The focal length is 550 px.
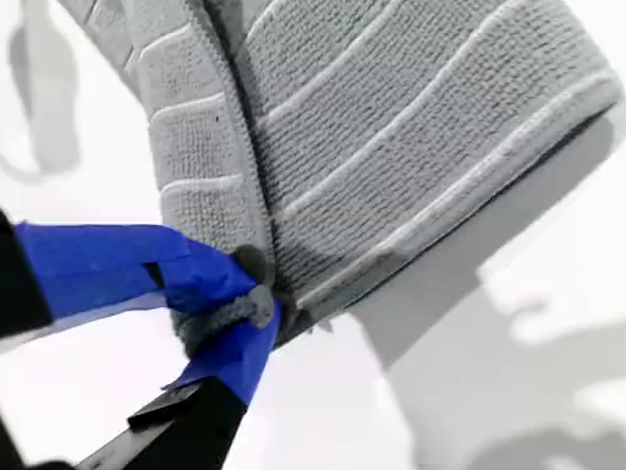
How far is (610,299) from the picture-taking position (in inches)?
6.03

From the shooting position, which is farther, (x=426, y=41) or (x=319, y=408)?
(x=319, y=408)

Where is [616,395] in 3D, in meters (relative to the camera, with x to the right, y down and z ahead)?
(0.087, 0.046, 0.156)

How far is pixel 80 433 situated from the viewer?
0.29 m

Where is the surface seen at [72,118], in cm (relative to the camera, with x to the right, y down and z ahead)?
(-11.1, -5.4, 25.8)

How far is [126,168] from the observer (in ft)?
0.81

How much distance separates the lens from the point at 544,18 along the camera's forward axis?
0.12 metres

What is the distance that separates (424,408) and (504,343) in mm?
37

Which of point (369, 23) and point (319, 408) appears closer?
point (369, 23)

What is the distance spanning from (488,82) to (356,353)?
0.11 metres

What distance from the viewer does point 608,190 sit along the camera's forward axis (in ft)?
0.48

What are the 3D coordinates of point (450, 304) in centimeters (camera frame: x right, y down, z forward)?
(4.4, 2.2, 17.5)

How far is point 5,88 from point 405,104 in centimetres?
22.8

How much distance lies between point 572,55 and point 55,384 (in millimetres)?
279

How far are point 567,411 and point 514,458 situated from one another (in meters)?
0.02

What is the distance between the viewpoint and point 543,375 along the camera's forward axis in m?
0.17

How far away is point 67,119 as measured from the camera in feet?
0.85

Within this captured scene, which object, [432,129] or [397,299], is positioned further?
[397,299]

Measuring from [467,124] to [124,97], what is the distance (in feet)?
0.53

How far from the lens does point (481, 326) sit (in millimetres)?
172

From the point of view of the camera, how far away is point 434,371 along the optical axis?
18.3cm
